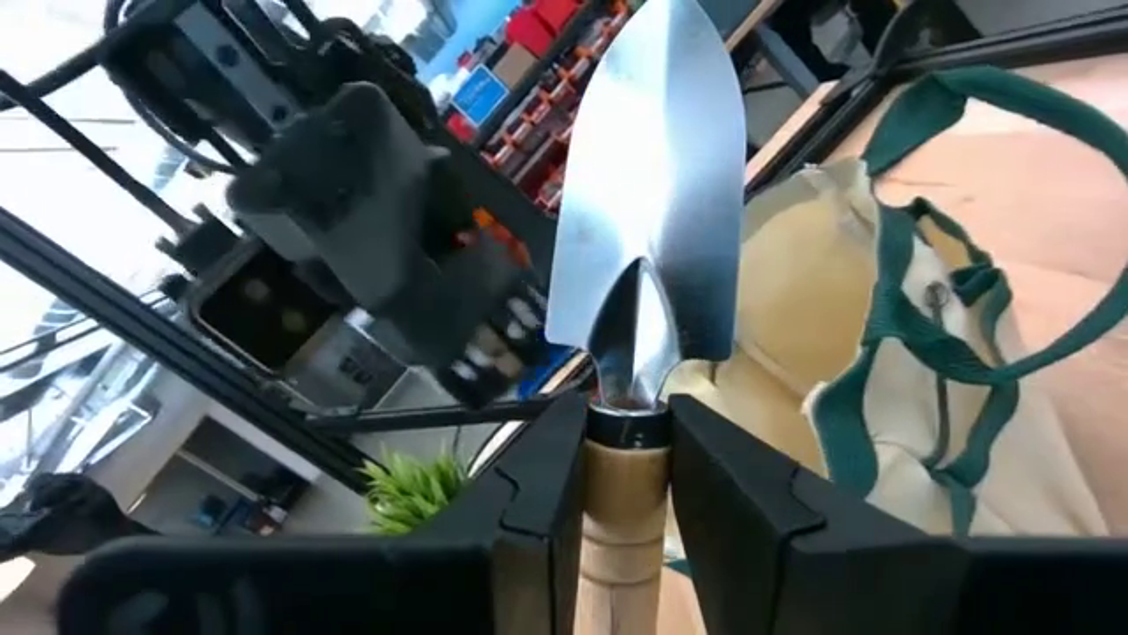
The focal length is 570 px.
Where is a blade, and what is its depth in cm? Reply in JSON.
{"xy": [653, 205], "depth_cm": 10.0}
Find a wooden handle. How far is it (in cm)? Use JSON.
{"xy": [624, 473], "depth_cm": 9.6}
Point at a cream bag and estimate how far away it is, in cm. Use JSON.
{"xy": [875, 378], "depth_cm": 16.5}
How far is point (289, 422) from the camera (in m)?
0.641
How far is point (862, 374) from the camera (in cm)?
16.4
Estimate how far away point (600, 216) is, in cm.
10.4
